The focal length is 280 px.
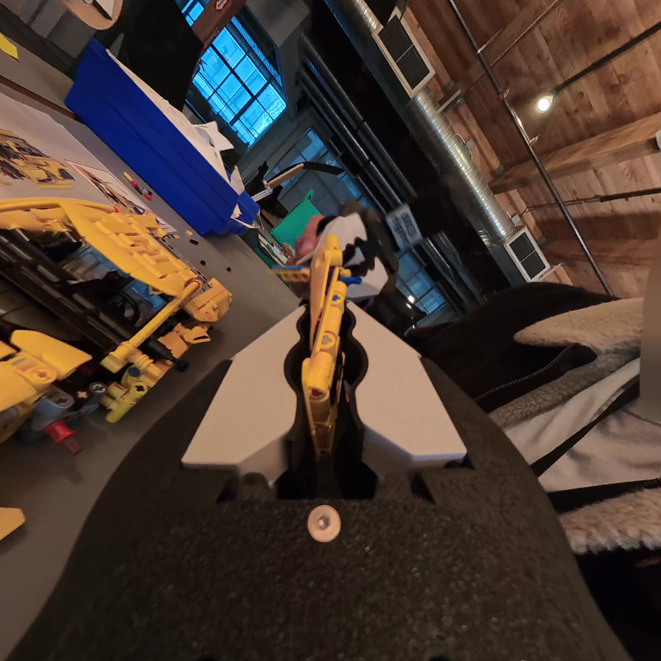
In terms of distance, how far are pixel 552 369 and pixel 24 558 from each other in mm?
398

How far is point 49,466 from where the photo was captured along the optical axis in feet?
0.39

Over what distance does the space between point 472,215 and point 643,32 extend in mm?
1800

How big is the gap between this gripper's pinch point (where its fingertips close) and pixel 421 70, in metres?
3.76

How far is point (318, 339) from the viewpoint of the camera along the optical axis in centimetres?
9.7

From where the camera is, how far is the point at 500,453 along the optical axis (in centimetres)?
6.6

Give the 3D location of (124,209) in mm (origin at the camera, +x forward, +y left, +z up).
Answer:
(335, 250, 146)

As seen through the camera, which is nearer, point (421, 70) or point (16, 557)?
point (16, 557)

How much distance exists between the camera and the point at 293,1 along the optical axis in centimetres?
381.8

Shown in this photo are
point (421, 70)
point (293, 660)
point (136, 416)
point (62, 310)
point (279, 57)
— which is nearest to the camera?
point (293, 660)

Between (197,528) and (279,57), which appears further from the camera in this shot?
(279,57)

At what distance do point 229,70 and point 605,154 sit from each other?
230.94 inches

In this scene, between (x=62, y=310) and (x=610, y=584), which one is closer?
(x=62, y=310)

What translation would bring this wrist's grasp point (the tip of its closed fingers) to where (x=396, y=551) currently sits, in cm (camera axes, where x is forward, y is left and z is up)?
(-10.6, -1.1, -5.1)

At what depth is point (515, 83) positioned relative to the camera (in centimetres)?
276.2

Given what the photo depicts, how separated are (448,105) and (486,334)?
3.75 meters

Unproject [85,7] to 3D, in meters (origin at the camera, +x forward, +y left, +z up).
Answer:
(0.308, 0.272, 0.358)

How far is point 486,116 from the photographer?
10.840ft

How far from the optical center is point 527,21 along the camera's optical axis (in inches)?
79.17

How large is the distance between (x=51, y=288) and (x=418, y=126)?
3904 mm

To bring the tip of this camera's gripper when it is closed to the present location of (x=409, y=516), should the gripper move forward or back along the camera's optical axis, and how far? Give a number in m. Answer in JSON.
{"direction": "back", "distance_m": 0.102}

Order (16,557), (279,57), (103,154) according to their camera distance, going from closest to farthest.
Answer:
(16,557), (103,154), (279,57)

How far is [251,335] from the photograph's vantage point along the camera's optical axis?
1.246 ft

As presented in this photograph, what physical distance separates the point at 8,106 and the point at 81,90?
0.610 feet

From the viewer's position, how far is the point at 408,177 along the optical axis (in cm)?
472.2

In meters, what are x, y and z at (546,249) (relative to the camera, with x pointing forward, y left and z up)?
(3.861, -3.012, 1.134)

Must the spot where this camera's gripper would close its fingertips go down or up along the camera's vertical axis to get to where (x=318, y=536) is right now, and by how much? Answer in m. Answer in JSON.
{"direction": "down", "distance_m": 0.051}
